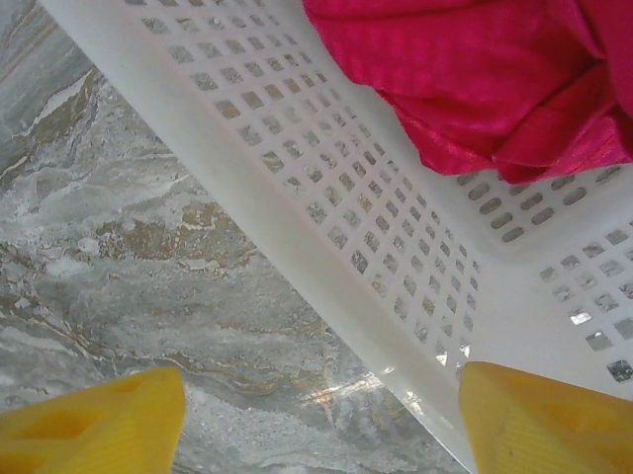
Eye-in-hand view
> How far are you from the white perforated plastic basket located at [297, 168]? Measure from the fingertips. Roughly is fine. Spell it out.
sixty-six millimetres
